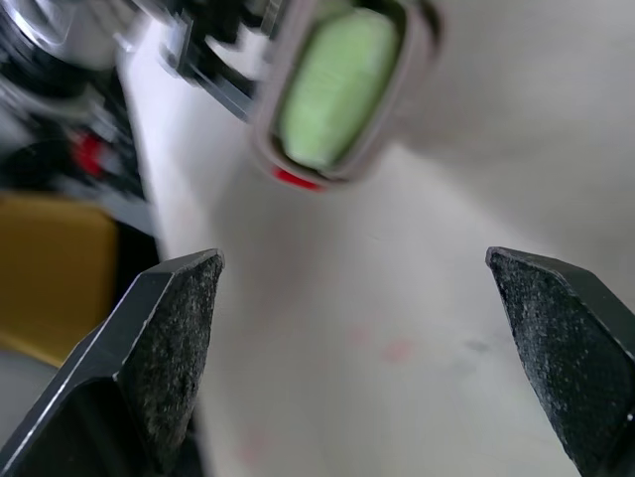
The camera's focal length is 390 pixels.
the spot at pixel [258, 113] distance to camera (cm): 11.5
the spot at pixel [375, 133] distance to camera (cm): 10.9
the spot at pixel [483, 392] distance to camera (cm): 10.9
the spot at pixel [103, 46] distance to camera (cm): 24.1
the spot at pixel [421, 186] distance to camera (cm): 14.8
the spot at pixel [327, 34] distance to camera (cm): 10.5
